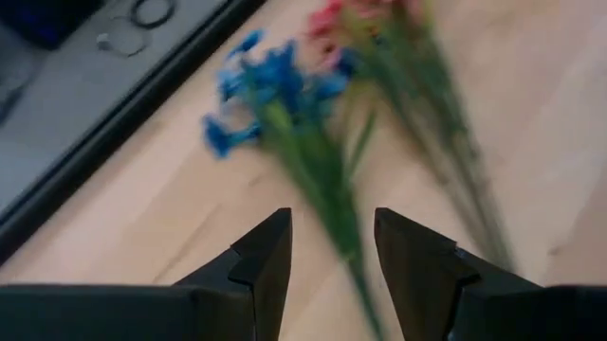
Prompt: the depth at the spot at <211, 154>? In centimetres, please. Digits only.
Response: 24.6

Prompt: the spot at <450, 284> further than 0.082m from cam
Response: nope

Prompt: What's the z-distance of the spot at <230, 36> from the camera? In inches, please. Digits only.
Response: 11.6

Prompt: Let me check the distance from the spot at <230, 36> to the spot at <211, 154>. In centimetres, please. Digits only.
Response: 12.6

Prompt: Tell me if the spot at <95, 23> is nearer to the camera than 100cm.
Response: nope

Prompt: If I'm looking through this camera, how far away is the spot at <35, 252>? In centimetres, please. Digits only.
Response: 24.2

